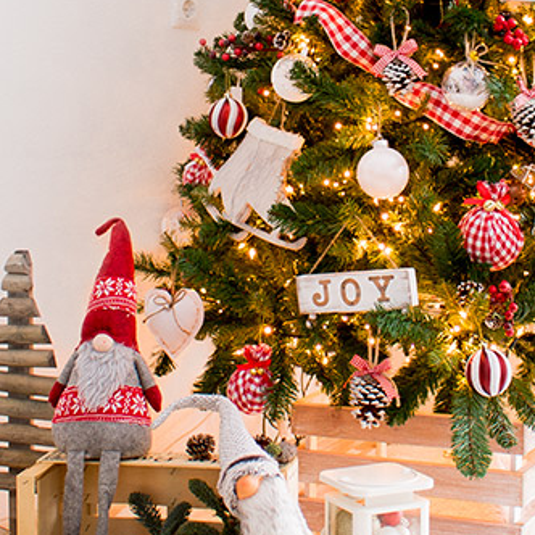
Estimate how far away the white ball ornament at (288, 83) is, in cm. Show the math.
Opposite edges: (292, 54), (292, 103)
Real size ≈ 8.0 cm
Size in the image = 103 - 54 = 49 px
Focal length ≈ 1220 px
Distance from the camera = focal length * real size / size in the image = 1220 * 8.0 / 49 = 199.2 cm
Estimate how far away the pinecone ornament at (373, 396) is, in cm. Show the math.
Opposite edges: (364, 358), (364, 428)
Real size ≈ 10.7 cm
Size in the image = 428 - 358 = 70 px
Distance from the camera = focal length * real size / size in the image = 1220 * 10.7 / 70 = 186.5 cm
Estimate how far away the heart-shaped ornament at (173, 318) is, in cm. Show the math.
Opposite edges: (176, 292), (176, 356)
Real size ≈ 10.7 cm
Size in the image = 356 - 292 = 64 px
Distance from the camera = focal length * real size / size in the image = 1220 * 10.7 / 64 = 204.0 cm
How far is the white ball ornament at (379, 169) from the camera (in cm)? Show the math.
Opposite edges: (362, 155), (404, 189)
Real size ≈ 8.2 cm
Size in the image = sqrt((404 - 362)^2 + (189 - 155)^2) = 54 px
Distance from the camera = focal length * real size / size in the image = 1220 * 8.2 / 54 = 185.3 cm
